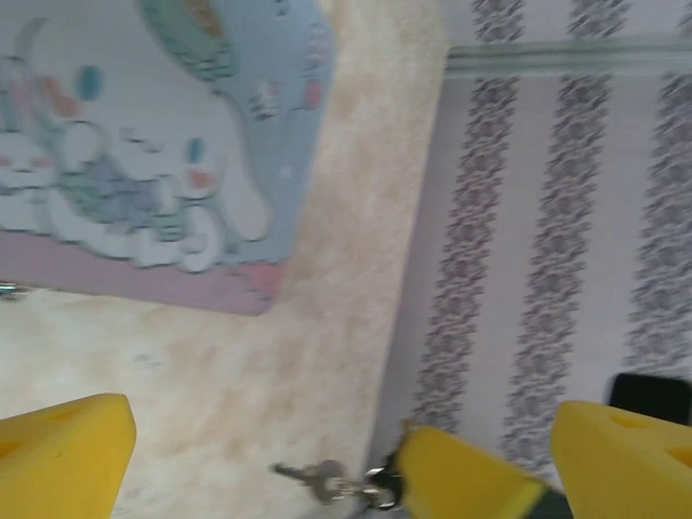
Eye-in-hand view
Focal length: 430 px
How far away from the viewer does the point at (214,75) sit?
approximately 12.7 centimetres

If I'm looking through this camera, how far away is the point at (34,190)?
approximately 8.7 centimetres

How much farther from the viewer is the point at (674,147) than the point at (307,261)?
approximately 23.9 centimetres

